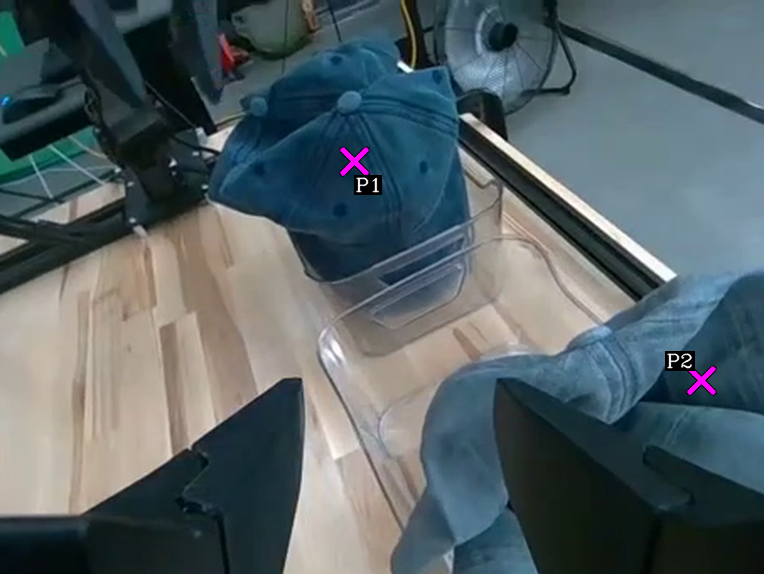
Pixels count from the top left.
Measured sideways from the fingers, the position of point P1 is 1.2cm to the left.
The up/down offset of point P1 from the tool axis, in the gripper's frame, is 1.6cm up.
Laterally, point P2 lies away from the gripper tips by 14.3cm to the right.
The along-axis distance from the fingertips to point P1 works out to 28.5cm.
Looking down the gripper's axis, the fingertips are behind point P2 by 11.9cm.
